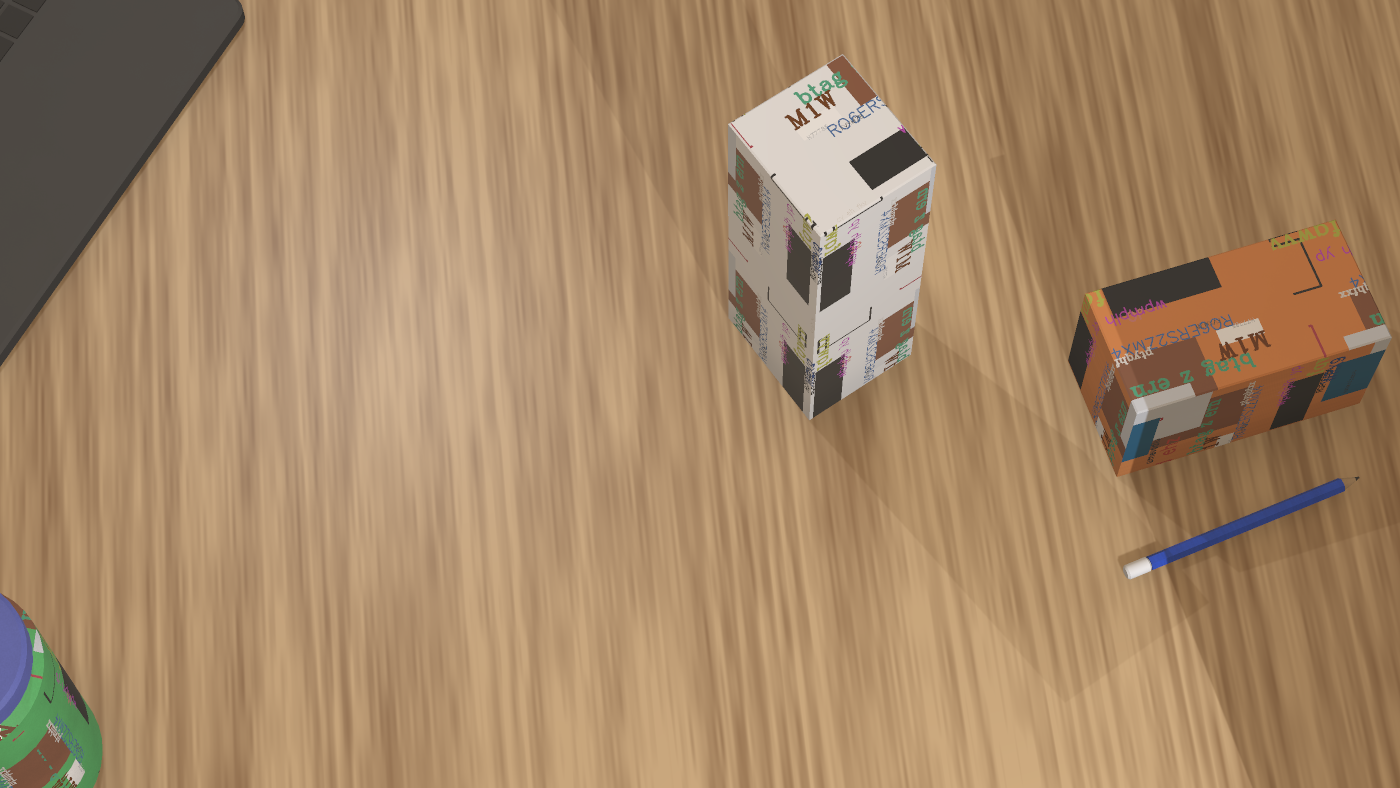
Input: At what distance from the camera does pixel (914, 293) appear, in m? Digits only.
Output: 1.35
Input: How far away from the viewer does the box @ (1227, 347) sit, in m? Digits only.
Output: 1.33
Input: How far away does the pencil @ (1237, 527) sit from the point where this was shot, in m? Digits only.
Output: 1.36
Input: Pixel (1206, 400): more than 0.6 m from the lens or not? Reply YES or NO.
Output: YES
Input: Please tell me the depth of pixel (780, 257) as seen from the camera. Measure in m. Digits only.
Output: 1.29
